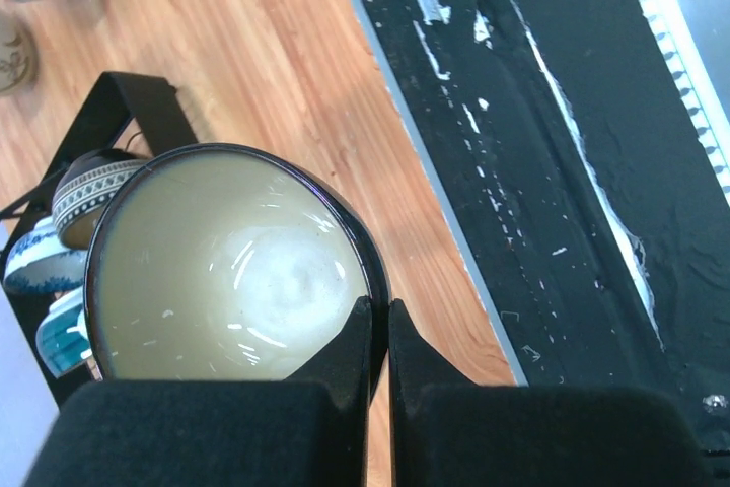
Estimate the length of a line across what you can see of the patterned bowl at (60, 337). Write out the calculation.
Real size ≈ 7.1 cm
Edge pixels: (57, 300), (66, 373)
Apparent size = √((66 - 57)² + (373 - 300)²) = 74 px
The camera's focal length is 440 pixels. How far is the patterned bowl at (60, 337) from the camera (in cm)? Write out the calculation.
Depth = focal length × real size / apparent size = 440 × 7.1 / 74 = 42.2 cm
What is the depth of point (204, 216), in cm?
18.1
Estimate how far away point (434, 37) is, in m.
0.286
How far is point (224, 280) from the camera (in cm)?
19.7
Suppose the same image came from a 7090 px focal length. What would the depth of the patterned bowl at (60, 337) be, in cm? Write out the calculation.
Depth = focal length × real size / apparent size = 7090 × 7.1 / 74 = 680.3 cm
